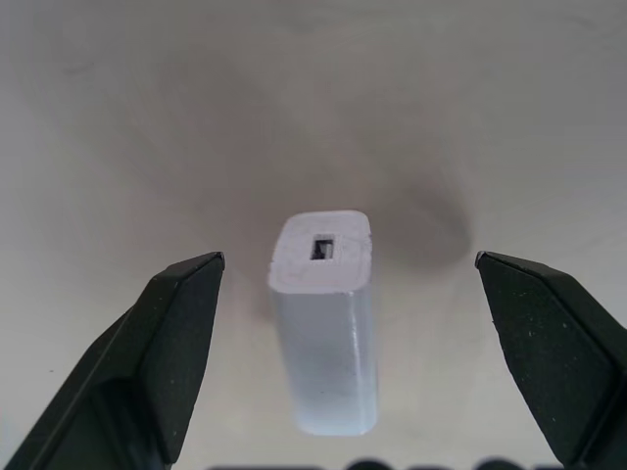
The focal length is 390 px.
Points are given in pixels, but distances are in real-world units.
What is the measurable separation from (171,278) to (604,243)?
11.0 centimetres

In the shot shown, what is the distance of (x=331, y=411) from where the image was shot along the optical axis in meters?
0.097

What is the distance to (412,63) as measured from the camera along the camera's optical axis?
0.084 m

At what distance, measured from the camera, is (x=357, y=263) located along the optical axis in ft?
0.280

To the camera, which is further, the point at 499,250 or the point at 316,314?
the point at 499,250

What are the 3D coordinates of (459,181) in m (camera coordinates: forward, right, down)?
(0.097, 0.037, -0.014)

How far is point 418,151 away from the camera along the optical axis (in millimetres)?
94

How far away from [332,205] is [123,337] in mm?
60

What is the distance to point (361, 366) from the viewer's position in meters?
0.090

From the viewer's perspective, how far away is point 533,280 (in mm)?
76

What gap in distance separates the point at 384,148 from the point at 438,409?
93mm

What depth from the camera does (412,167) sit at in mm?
97

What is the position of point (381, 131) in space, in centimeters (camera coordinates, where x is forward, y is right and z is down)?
(9.3, 1.6, -2.5)

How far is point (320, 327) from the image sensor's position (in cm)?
8.4

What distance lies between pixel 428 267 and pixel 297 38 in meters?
0.068

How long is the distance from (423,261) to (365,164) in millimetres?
32

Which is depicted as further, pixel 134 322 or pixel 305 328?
pixel 305 328

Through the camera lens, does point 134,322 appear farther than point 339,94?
No

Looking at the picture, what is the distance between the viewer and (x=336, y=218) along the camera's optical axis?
96mm

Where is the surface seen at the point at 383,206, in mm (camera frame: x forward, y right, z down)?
(102, 18, -8)
